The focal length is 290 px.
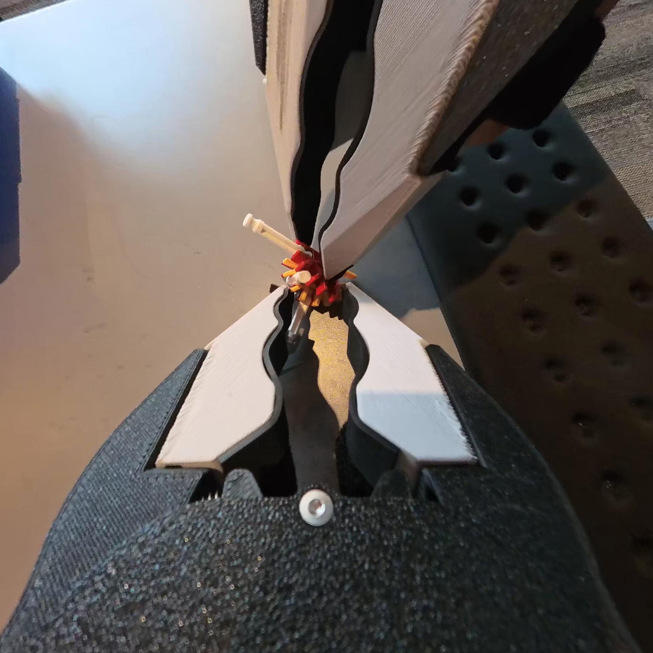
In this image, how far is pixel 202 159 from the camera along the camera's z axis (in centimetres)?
18.9

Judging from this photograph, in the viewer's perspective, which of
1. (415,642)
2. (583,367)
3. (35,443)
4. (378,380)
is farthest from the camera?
(35,443)

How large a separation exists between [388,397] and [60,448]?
0.584 ft

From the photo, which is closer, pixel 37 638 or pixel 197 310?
pixel 37 638

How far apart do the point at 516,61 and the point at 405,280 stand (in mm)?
106

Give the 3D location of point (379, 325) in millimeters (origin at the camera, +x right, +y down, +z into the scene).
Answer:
(19, -1, 105)

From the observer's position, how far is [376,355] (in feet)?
0.300

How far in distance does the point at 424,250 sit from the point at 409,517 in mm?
129

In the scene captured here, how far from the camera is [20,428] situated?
15.8 centimetres

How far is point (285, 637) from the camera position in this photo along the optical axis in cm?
3.9

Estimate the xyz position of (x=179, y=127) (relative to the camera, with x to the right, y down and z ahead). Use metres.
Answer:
(-0.101, -0.137, 0.197)

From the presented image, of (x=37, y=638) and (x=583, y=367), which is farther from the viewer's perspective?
(x=583, y=367)

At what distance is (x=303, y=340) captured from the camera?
6.11 inches

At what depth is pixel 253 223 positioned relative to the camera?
123 mm

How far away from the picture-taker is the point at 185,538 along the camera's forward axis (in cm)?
4.8

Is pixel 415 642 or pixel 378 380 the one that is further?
pixel 378 380

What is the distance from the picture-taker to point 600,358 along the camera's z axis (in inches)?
4.78

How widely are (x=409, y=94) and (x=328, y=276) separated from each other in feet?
0.230

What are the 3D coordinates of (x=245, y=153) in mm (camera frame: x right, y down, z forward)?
(-53, -113, 187)

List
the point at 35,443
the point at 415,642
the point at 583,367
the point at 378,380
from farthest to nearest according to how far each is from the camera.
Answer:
1. the point at 35,443
2. the point at 583,367
3. the point at 378,380
4. the point at 415,642

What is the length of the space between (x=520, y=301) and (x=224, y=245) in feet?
0.514

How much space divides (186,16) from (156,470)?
32.6 centimetres

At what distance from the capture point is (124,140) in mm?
199
